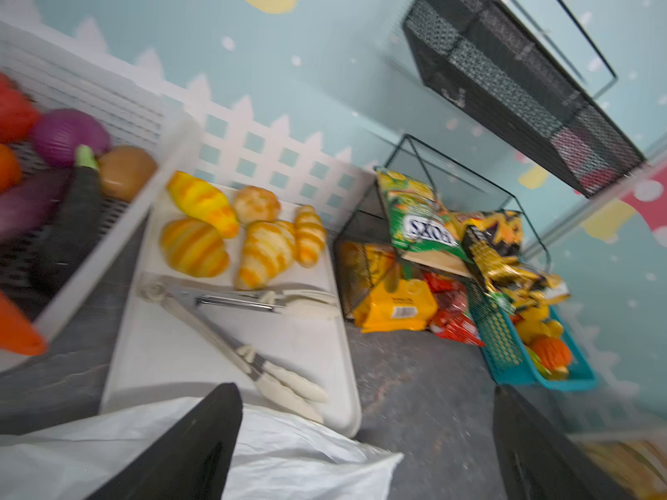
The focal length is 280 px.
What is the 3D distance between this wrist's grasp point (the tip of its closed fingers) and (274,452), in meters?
0.263

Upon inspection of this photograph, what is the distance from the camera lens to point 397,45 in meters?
0.397

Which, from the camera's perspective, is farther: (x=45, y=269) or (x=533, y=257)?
(x=533, y=257)

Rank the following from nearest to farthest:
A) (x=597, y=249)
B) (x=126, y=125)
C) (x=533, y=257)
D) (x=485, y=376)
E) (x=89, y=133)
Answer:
(x=89, y=133) < (x=126, y=125) < (x=485, y=376) < (x=597, y=249) < (x=533, y=257)

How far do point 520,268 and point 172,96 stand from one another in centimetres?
56.8

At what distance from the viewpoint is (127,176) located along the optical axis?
37.7 cm

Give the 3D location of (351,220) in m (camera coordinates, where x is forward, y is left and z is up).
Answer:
(0.515, -0.038, 0.052)

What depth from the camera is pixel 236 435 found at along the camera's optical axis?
10.1 centimetres

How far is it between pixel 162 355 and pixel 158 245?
13.3 cm

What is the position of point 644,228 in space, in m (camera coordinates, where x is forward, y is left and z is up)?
(0.559, -0.712, 0.045)

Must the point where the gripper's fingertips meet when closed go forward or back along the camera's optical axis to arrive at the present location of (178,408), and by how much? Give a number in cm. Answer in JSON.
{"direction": "forward", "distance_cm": 19.3}

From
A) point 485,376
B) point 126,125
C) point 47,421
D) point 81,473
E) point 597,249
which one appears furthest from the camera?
point 597,249

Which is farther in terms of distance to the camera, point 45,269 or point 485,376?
point 485,376

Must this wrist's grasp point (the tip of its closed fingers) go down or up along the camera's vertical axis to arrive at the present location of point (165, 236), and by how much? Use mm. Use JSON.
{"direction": "up", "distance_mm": 65}

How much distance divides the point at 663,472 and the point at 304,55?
817 millimetres

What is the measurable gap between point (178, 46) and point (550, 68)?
0.533 m

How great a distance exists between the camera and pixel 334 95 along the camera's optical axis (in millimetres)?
442

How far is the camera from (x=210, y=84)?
421mm

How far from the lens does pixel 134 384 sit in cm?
30.5

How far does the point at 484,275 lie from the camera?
0.401 meters

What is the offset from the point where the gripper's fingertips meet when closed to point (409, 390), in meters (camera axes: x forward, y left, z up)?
(0.353, -0.117, -0.165)

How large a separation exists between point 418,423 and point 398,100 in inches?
19.03

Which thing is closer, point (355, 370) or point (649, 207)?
point (355, 370)

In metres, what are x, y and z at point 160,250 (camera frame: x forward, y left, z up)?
(0.384, 0.217, 0.001)

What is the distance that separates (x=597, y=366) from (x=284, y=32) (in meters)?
0.890

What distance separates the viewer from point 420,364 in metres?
0.491

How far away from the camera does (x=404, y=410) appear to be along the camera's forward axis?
42.5cm
